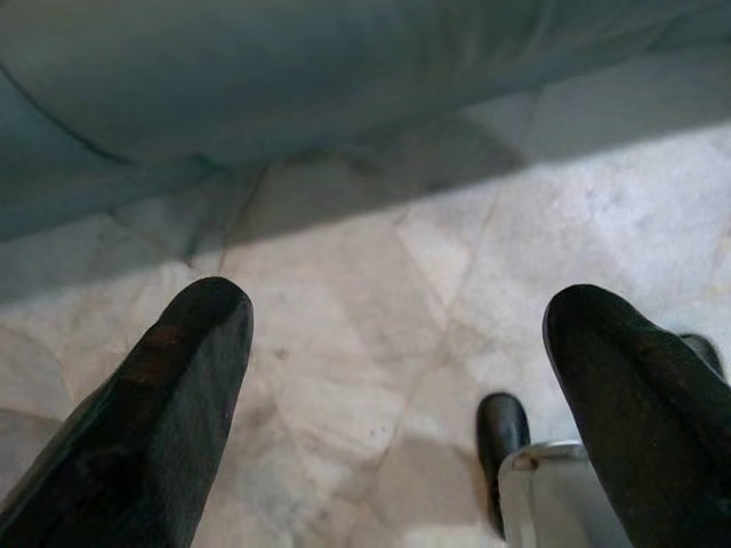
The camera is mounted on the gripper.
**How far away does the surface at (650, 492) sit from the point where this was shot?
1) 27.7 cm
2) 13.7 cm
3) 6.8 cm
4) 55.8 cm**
3)

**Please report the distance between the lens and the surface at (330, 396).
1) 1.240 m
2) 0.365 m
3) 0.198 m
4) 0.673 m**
4)

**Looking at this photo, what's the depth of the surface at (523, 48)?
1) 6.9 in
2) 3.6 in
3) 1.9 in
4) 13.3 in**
4)

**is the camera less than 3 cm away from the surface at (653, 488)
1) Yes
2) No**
2)

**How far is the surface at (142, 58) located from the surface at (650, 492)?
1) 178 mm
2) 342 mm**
2)

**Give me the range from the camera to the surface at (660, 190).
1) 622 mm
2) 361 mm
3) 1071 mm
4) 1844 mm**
1)

